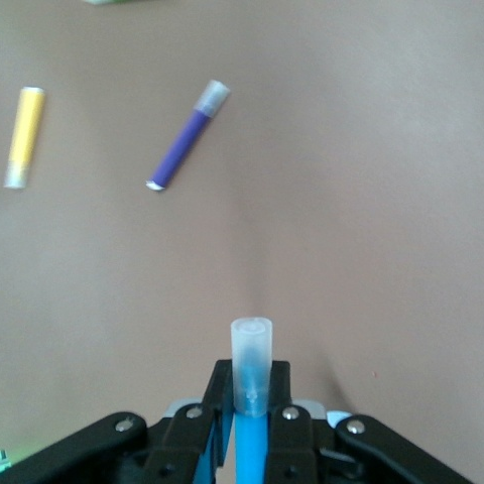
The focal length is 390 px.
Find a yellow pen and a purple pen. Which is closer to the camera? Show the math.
Yellow pen: at (25, 136), depth: about 50.1 cm
Purple pen: at (186, 141), depth: about 40.7 cm
Depths: 40.7 < 50.1
Closer: purple pen
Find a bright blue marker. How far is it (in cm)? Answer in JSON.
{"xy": [250, 448], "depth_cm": 14.0}
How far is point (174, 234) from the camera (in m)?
0.42
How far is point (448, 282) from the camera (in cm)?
31.8
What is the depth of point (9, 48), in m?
0.53
